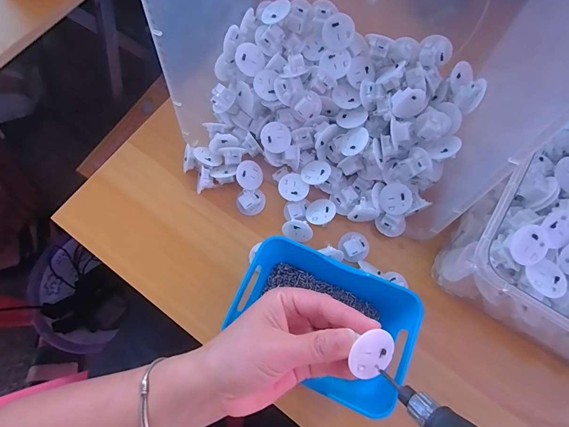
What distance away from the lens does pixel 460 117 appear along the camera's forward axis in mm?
329

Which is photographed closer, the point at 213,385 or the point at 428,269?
the point at 213,385

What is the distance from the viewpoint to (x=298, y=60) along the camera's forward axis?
0.343 metres

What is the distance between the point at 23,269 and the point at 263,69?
874mm

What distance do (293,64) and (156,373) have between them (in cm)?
30.6

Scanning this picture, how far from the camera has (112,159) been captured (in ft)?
1.313

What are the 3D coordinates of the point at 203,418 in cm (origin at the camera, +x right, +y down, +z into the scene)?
(-5.6, 14.1, 22.7)

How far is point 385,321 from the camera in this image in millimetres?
333

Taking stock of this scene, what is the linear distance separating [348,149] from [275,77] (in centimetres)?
11.2

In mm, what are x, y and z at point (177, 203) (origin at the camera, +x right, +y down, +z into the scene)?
(-124, -11, 384)

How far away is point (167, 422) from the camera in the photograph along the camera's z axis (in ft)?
0.735

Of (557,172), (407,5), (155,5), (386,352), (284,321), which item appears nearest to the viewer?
(386,352)

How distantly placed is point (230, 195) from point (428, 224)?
224 mm

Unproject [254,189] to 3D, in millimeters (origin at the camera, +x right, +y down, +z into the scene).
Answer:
(-34, -28, 375)

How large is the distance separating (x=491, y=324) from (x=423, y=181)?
7.57 inches

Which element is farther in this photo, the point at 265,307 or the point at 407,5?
the point at 407,5

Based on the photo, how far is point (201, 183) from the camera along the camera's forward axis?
0.366 metres

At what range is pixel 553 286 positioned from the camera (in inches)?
10.50

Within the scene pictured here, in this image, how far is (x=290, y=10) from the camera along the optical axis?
0.353m

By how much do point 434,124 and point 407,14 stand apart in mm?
493

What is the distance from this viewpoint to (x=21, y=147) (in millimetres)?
868

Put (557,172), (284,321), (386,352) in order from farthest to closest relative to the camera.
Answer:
(557,172)
(284,321)
(386,352)
